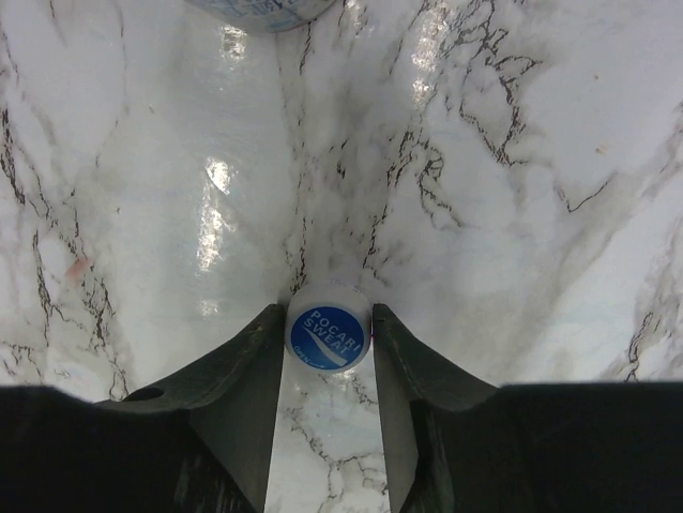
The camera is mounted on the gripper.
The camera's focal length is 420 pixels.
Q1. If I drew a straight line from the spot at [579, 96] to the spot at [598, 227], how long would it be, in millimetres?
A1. 43

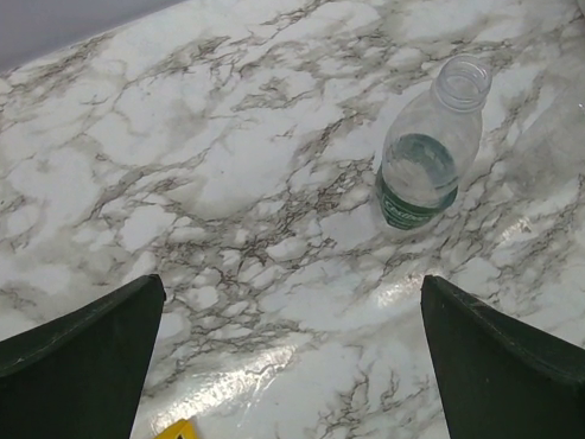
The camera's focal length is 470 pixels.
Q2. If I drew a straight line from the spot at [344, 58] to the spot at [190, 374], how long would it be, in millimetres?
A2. 381

